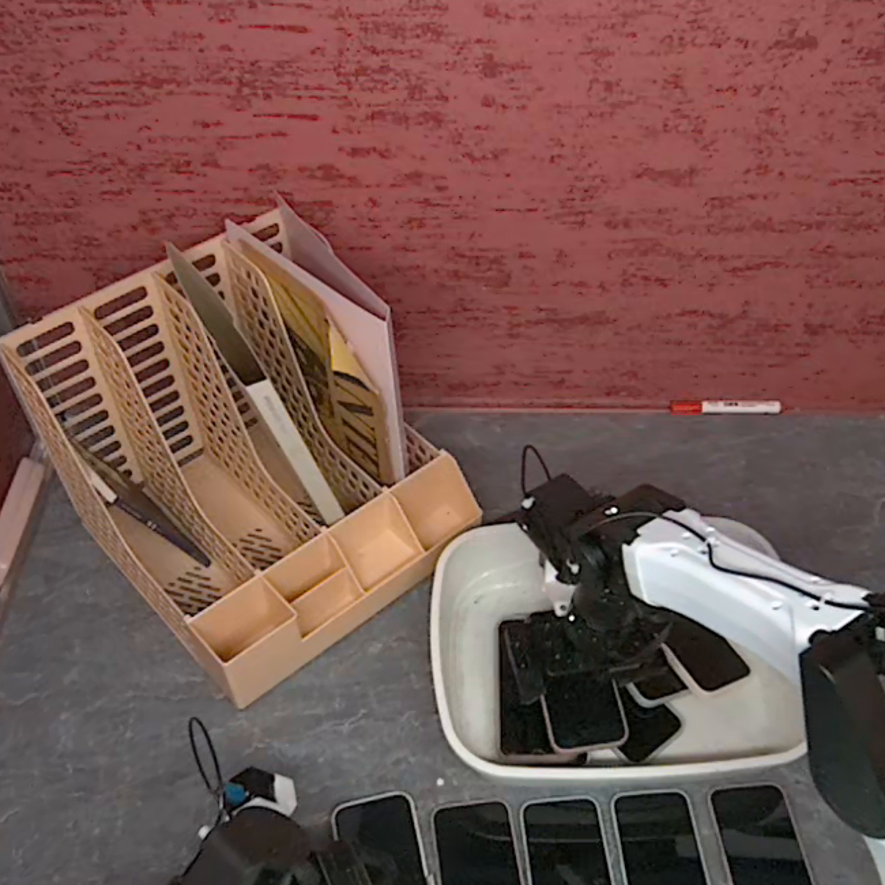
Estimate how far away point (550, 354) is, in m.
1.207
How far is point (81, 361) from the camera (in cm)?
97.7
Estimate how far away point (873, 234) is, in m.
1.071
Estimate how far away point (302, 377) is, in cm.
104.7
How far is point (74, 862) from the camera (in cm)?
88.1
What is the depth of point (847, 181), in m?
1.024
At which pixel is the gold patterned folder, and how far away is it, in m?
(351, 366), 0.924 m
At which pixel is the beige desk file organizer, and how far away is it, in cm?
(206, 402), 107.4 cm
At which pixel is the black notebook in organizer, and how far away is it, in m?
(132, 496), 1.125 m
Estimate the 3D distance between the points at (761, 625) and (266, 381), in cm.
45.7
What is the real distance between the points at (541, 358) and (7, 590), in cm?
66.7
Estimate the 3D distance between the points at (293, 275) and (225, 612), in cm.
32.9
